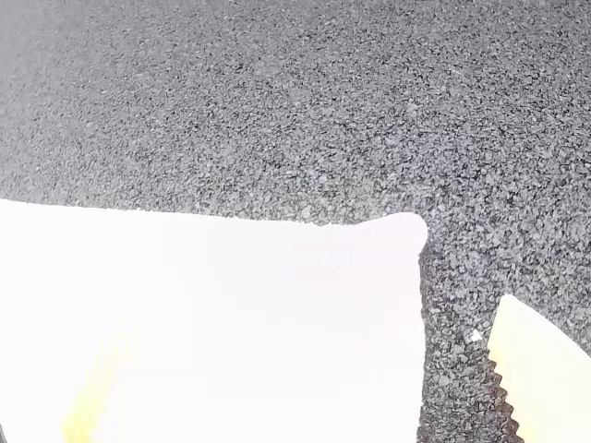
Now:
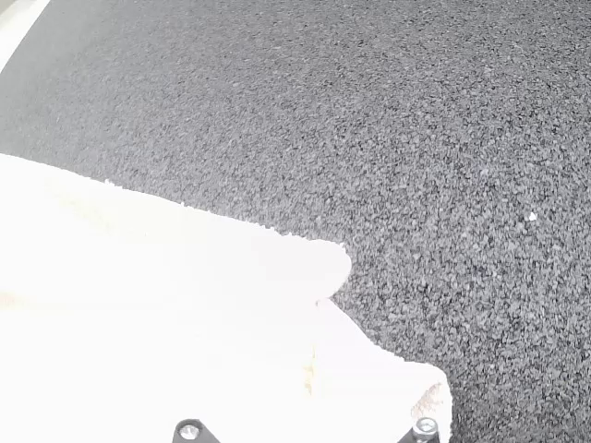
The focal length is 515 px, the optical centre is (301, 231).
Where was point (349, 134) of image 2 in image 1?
[215, 201]
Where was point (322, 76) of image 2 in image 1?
[188, 112]
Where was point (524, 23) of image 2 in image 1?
[467, 38]
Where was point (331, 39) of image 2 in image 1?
[204, 63]
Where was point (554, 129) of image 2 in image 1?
[510, 198]
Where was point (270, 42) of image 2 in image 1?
[132, 68]
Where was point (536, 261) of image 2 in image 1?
[478, 401]
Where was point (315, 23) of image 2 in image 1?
[186, 42]
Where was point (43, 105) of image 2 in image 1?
out of view
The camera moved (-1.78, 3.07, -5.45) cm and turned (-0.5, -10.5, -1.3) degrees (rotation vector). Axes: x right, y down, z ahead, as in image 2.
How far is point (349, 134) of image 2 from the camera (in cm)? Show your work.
Match in image 1: (215, 201)
Lens distortion: small
Corrected for the turn = (215, 201) rotated by (0.5, 10.5, 1.3) degrees = (311, 196)
Shift in y = 196 − 134 = 62 px
Pixels from centre = 196 − 231 = -35 px
Depth = (focal length × move down − pixels from centre × move ahead) ÷ shift = (515 × 3.07 − (-35) × (-5.45)) ÷ 62 = (1581.05 − 190.75) ÷ 62 = 1390.3 ÷ 62 = 22.4 cm
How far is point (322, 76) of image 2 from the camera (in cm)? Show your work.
Match in image 1: (188, 112)
Lens distortion: too large to triangulate
Depth by eye ≈ 24.2 cm
